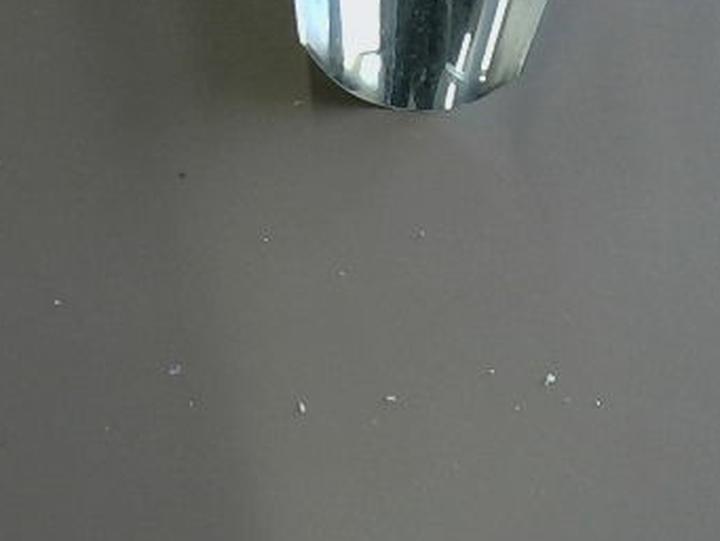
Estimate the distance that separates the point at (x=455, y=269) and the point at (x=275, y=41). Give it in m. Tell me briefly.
I'd say 0.093 m.
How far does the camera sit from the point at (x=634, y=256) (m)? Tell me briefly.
0.316 m from the camera.
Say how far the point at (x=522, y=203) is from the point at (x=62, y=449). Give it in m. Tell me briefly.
Around 0.169 m, point to point.
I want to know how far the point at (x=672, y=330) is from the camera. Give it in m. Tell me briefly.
0.317 m.
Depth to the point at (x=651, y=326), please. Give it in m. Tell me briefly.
It's 0.317 m away.
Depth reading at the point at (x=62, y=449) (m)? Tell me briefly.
Approximately 0.320 m.
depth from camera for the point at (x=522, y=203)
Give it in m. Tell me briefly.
About 0.316 m from the camera.
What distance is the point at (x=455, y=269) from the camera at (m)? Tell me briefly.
Close to 0.317 m.
